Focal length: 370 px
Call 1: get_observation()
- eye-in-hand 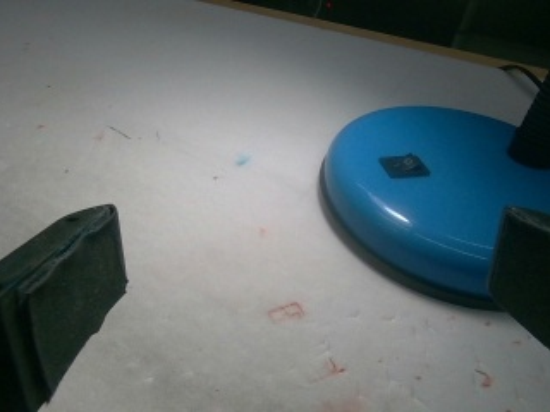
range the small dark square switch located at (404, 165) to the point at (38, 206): 0.186 meters
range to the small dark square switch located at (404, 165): 0.184 meters
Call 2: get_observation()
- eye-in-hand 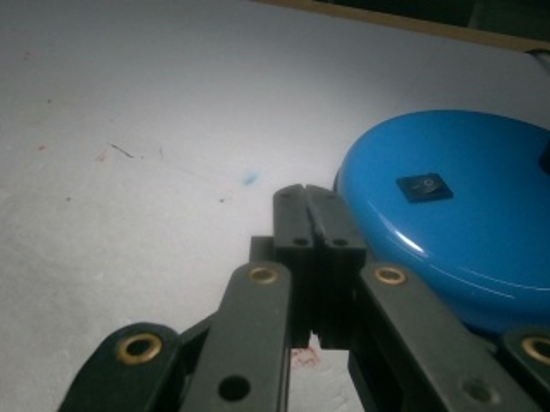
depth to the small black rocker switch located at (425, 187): 0.168 meters
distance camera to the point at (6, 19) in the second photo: 0.405 meters
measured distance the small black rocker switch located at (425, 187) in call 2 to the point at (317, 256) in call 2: 0.108 meters
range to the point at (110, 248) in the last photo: 0.180 meters
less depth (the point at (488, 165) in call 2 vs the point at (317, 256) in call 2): the point at (317, 256) in call 2
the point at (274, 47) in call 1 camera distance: 0.381 meters
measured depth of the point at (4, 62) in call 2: 0.329 meters
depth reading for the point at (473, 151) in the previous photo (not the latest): 0.199 meters
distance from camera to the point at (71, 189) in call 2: 0.211 meters
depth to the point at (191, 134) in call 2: 0.248 meters
